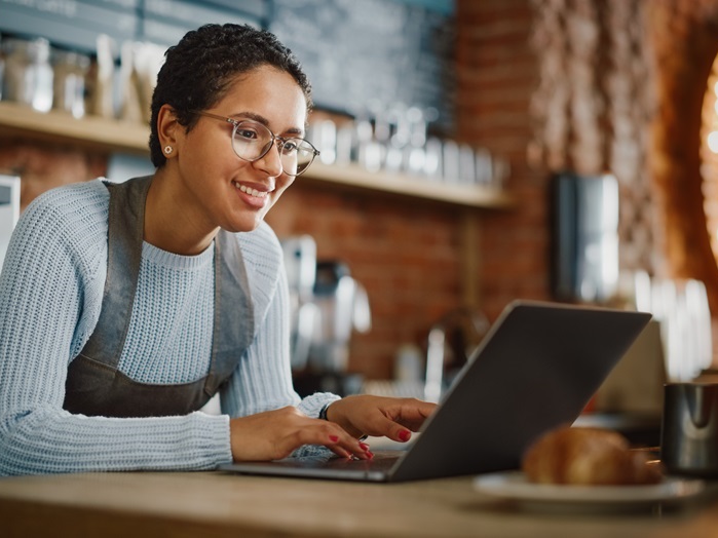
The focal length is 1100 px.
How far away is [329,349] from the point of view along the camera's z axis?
141 inches

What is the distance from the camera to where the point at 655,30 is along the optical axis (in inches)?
205

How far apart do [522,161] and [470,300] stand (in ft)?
1.95

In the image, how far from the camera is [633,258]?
15.6ft

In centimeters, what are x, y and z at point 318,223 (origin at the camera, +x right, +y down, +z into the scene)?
(-14, -16, 395)

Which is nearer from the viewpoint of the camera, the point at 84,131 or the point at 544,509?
the point at 544,509

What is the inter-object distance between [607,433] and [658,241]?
4.03 meters

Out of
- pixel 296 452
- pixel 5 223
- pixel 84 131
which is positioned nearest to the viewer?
pixel 296 452

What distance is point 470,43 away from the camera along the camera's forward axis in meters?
4.57

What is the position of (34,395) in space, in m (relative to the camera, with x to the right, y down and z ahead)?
(-0.42, 0.17, 1.42)

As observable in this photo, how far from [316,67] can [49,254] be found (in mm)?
2529

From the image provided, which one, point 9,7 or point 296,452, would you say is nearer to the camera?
point 296,452

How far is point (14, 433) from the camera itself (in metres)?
1.40

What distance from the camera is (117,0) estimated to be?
3.26 m

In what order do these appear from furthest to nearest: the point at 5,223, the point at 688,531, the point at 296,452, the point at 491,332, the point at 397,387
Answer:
the point at 397,387, the point at 5,223, the point at 296,452, the point at 491,332, the point at 688,531

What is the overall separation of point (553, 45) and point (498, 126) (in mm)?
401

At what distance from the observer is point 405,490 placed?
1146 mm

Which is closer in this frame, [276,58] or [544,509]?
[544,509]

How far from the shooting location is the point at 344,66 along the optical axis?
4.05 metres

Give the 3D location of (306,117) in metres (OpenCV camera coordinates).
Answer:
(-0.09, -0.25, 1.80)

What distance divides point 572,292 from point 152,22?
1945 millimetres

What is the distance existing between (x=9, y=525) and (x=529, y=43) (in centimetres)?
364

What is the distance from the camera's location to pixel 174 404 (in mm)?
1816
